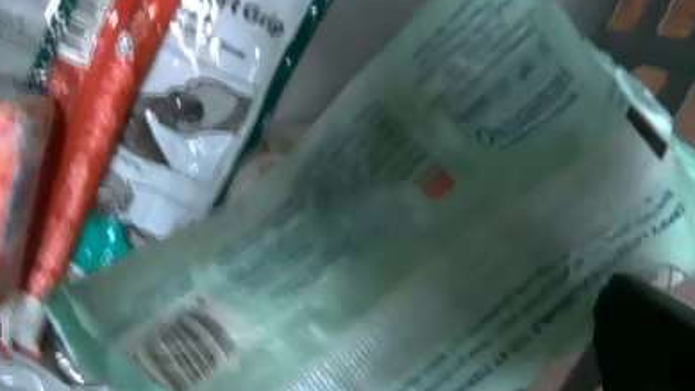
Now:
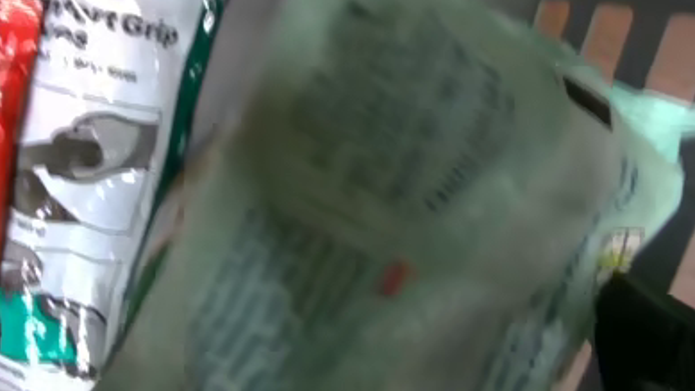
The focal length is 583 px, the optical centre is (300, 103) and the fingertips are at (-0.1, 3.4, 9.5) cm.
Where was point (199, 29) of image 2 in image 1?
[300, 28]
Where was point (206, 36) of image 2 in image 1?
[304, 35]
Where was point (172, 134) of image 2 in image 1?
[261, 110]
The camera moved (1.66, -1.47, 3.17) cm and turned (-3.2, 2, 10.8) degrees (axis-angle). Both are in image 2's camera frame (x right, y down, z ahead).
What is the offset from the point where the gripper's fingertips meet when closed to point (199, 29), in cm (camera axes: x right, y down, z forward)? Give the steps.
In image 1: (300, 28)
Lens distortion: small
Corrected for the turn = (300, 28) rotated by (3.2, -2, -10.8) degrees = (262, -2)
Shift in x = 262 − 199 = 63 px
Pixels from centre = 262 − 300 = -38 px
Depth = (focal length × move right − pixels from centre × move ahead) / shift = (583 × 1.66 − (-38) × 3.17) / 63 = (967.78 − (-120.46)) / 63 = 1088.24 / 63 = 17.3 cm
Right of the camera = (x − centre x) × depth / focal length = (199 − 300) × 17.3 / 583 = -3.0 cm
Down from the camera = (y − centre y) × depth / focal length = (29 − 103) × 17.3 / 583 = -2.2 cm
Offset = (right, down, depth) − fingertips = (-3.0, -2.2, 17.3) − (-0.1, 3.4, 9.5) = (-2.9, -5.6, 7.8) cm
Would the fingertips close on that exact spot? no
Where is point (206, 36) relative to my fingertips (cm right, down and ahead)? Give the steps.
In image 1: (304, 35)
Lens distortion: small
Corrected for the turn = (304, 35) rotated by (3.2, -2, -10.8) degrees = (268, 4)
Shift in x = 268 − 206 = 62 px
Pixels from centre = 268 − 300 = -32 px
Depth = (focal length × move right − pixels from centre × move ahead) / shift = (583 × 1.66 − (-32) × 3.17) / 62 = (967.78 − (-101.44)) / 62 = 1069.22 / 62 = 17.2 cm
Right of the camera = (x − centre x) × depth / focal length = (206 − 300) × 17.2 / 583 = -2.8 cm
Down from the camera = (y − centre y) × depth / focal length = (36 − 103) × 17.2 / 583 = -2.0 cm
Offset = (right, down, depth) − fingertips = (-2.8, -2.0, 17.2) − (-0.1, 3.4, 9.5) = (-2.7, -5.4, 7.7) cm
Would the fingertips close on that exact spot? no
